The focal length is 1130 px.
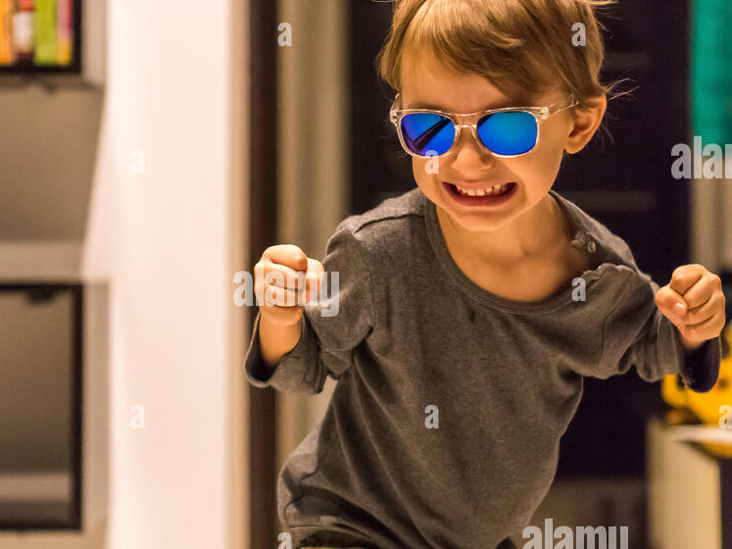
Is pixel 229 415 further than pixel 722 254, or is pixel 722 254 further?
pixel 722 254

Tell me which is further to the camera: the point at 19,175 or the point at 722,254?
the point at 722,254

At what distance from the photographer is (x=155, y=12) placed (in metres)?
1.97

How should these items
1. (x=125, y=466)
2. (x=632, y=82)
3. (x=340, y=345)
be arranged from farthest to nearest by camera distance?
(x=632, y=82) > (x=125, y=466) > (x=340, y=345)

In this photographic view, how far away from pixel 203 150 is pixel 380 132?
59 centimetres

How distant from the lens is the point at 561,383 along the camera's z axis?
3.82 ft

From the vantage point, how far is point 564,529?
2510 mm

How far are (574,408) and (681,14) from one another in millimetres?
1467

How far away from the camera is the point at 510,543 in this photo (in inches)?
48.3

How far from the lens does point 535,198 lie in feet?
3.58

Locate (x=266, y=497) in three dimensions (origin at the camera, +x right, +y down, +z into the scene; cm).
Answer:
(-21, 47, 237)

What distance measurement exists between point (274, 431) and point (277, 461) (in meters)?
0.07

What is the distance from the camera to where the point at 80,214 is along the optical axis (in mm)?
2009

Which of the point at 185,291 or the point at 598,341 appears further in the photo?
the point at 185,291

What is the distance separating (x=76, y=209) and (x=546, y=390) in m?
1.12

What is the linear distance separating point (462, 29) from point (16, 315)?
122 cm

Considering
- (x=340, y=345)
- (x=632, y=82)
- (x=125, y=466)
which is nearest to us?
(x=340, y=345)

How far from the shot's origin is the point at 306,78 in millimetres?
2481

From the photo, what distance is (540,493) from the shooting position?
1187 mm

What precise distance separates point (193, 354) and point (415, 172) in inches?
37.9

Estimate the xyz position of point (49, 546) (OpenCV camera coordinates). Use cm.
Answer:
(-57, 49, 198)

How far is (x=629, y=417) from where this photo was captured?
8.39 feet

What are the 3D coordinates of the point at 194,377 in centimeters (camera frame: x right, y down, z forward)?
(-30, 18, 196)
